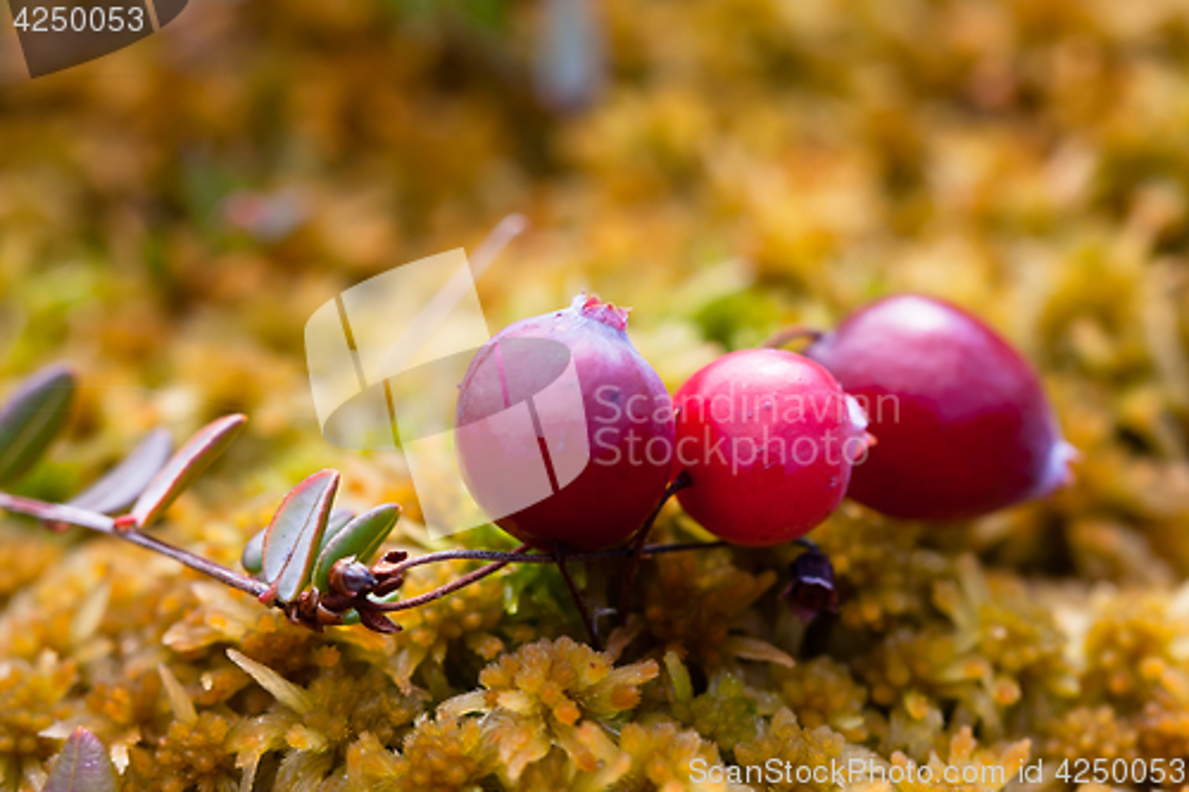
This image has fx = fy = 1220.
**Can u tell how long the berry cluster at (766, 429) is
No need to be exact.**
about 31 mm

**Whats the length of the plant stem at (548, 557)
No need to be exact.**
about 17 mm

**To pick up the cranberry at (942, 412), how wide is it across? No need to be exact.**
about 13 mm

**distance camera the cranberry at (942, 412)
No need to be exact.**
about 71 mm

